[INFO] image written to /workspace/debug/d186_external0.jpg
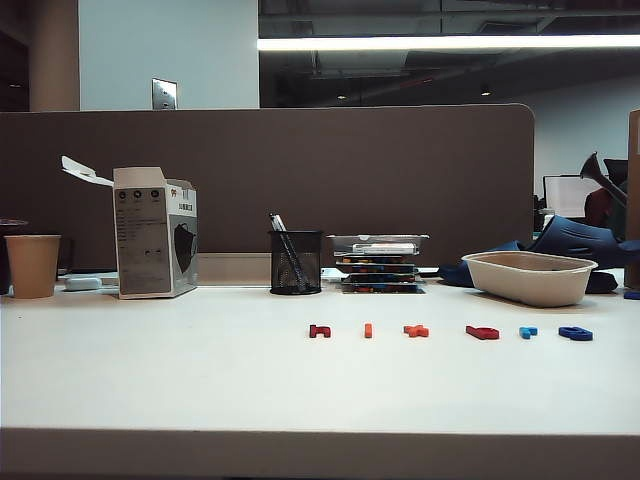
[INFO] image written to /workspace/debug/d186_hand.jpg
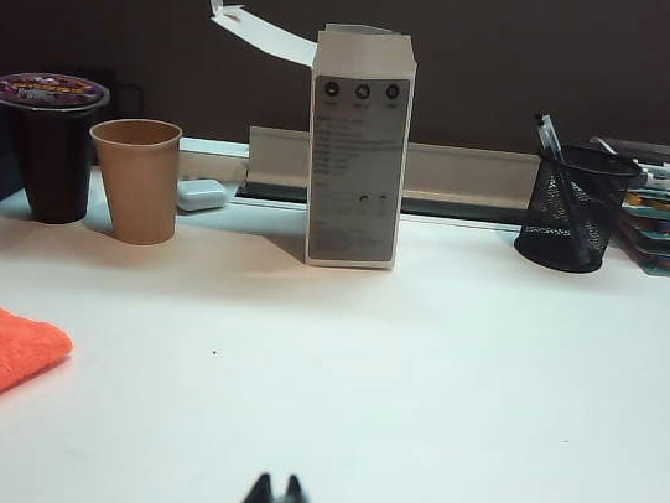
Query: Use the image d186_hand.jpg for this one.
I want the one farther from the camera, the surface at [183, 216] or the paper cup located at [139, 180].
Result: the surface at [183, 216]
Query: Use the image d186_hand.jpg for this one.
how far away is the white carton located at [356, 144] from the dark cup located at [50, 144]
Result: 253 millimeters
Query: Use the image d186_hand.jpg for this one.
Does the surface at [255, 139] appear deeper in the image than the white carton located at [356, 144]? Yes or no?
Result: yes
